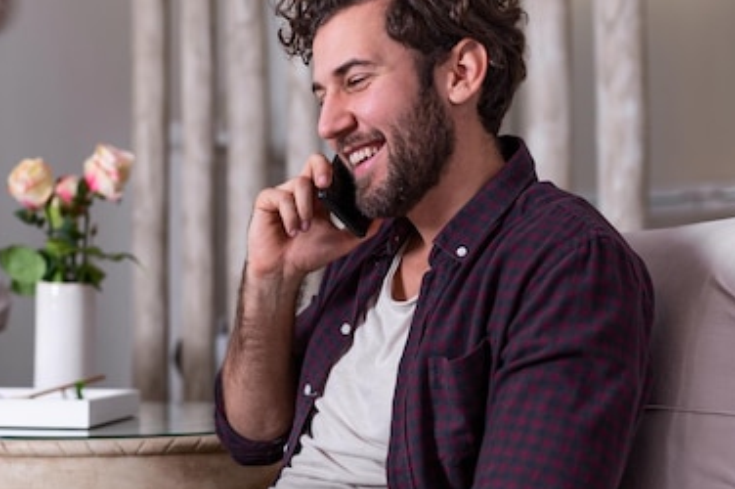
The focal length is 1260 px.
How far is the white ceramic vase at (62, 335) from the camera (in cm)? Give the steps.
Endpoints: (67, 282), (62, 385)
Actual size ~ 19.3 cm
Apparent size = sqrt((67 - 62)**2 + (385 - 282)**2) = 103 px
Distance from the camera = focal length * actual size / apparent size = 1260 * 19.3 / 103 = 236.1 cm
